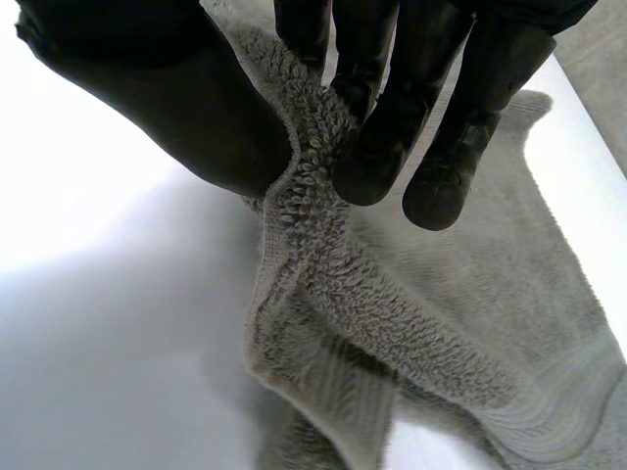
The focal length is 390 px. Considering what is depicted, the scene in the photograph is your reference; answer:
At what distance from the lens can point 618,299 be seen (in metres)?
0.405

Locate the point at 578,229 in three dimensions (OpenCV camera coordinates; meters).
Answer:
(0.300, -0.002, 0.427)

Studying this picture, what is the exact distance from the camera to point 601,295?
1.295 feet

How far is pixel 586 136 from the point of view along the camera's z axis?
0.537 metres

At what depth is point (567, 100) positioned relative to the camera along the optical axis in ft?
1.820

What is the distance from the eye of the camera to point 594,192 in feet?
1.574

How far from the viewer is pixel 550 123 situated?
0.496 meters

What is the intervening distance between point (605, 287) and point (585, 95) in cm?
33.5

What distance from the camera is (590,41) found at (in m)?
0.567

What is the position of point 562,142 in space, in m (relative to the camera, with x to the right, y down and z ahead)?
(0.326, -0.115, 0.494)

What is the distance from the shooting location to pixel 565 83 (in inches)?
22.83

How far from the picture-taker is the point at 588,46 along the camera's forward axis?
0.569m

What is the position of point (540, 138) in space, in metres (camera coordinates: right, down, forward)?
(0.282, -0.114, 0.469)
